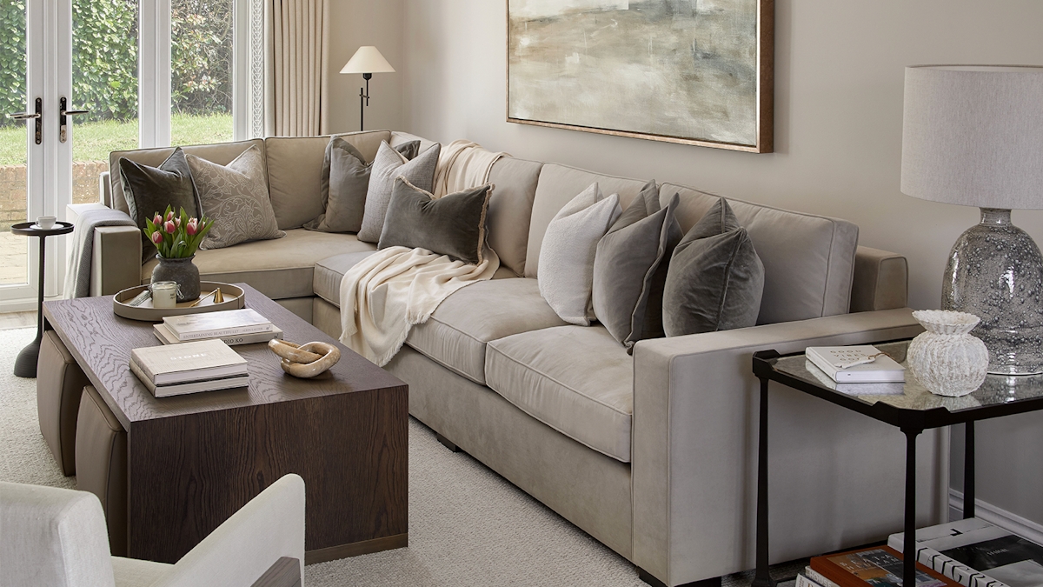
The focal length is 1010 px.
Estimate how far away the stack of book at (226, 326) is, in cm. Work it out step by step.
Edges: (156, 335), (274, 324)
Real size ≈ 34.9 cm
Apparent size = √((274 - 156)² + (335 - 324)²) = 119 px
Distance = focal length × real size / apparent size = 1010 × 34.9 / 119 = 296.2 cm
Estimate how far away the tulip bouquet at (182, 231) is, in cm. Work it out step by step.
Edges: (142, 230), (209, 230)
Real size ≈ 22.4 cm
Apparent size = 209 - 142 = 67 px
Distance = focal length × real size / apparent size = 1010 × 22.4 / 67 = 337.7 cm
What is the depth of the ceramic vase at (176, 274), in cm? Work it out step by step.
Edges: (151, 278), (199, 278)
Real size ≈ 16.4 cm
Apparent size = 199 - 151 = 48 px
Distance = focal length × real size / apparent size = 1010 × 16.4 / 48 = 345.1 cm
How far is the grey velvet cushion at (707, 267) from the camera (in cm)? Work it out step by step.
Edges: (719, 198), (719, 331)
Real size ≈ 35.0 cm
Apparent size = 331 - 198 = 133 px
Distance = focal length × real size / apparent size = 1010 × 35.0 / 133 = 265.8 cm
